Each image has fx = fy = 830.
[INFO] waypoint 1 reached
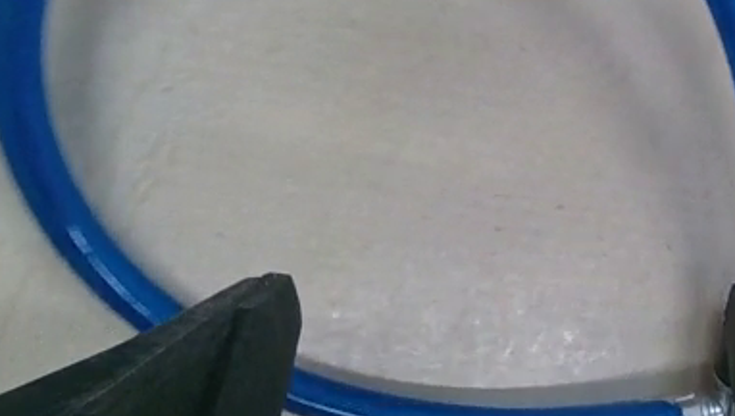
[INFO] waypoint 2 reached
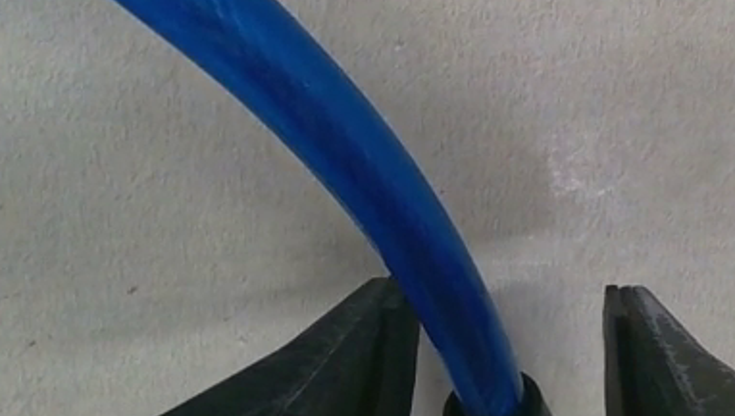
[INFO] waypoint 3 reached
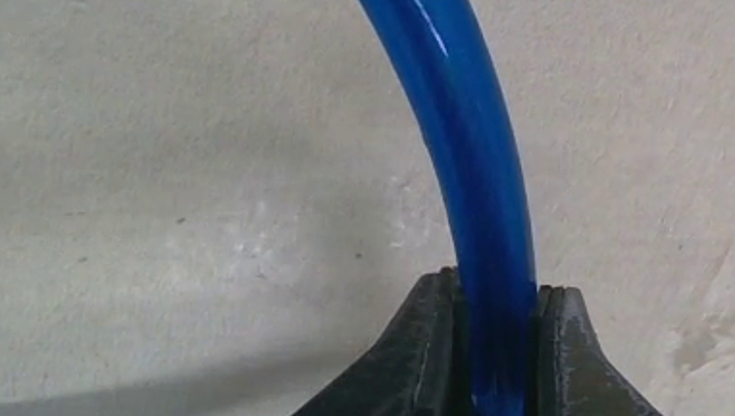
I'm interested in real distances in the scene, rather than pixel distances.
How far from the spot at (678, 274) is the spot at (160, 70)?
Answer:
149 mm.
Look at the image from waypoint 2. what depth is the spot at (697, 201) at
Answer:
168 mm.
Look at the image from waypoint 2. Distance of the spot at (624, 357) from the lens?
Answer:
109 mm.
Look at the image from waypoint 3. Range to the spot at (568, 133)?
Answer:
204 mm.
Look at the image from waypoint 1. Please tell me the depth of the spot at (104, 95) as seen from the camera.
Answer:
219 mm.
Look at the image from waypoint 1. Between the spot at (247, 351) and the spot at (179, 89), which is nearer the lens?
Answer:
The spot at (247, 351).
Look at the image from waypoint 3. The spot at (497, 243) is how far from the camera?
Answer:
116 mm.
